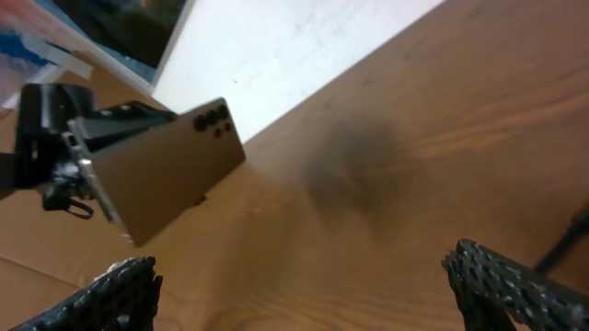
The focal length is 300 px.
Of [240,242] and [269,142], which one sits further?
[269,142]

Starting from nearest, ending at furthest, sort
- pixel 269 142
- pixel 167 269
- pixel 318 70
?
pixel 318 70
pixel 269 142
pixel 167 269

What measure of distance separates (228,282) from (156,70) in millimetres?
737

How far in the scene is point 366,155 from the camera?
41.2 cm

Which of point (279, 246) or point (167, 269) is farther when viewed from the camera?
point (167, 269)

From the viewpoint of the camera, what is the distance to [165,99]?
1049mm

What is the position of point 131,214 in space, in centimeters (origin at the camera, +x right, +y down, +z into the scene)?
(-12.2, 3.8, 22.5)

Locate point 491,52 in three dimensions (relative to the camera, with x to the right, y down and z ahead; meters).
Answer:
(0.225, -0.125, 0.332)

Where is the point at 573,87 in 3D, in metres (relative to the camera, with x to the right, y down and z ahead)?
(0.226, -0.061, 0.236)

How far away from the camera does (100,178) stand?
0.680 feet

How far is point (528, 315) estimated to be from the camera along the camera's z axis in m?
0.062

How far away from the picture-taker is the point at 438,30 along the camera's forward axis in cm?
45.2

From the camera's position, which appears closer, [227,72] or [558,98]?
[558,98]

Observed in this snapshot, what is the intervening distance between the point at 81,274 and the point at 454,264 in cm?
98.8

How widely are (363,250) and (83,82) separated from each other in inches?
39.47

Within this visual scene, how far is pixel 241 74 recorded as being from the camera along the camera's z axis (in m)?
0.815

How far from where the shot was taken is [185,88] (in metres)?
0.959

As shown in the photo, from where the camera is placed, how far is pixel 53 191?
310 millimetres

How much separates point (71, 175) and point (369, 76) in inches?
18.88

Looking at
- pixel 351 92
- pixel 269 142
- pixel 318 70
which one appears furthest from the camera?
pixel 269 142

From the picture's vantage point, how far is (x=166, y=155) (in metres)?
0.250

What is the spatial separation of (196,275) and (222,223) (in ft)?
0.428

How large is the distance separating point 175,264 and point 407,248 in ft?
2.566
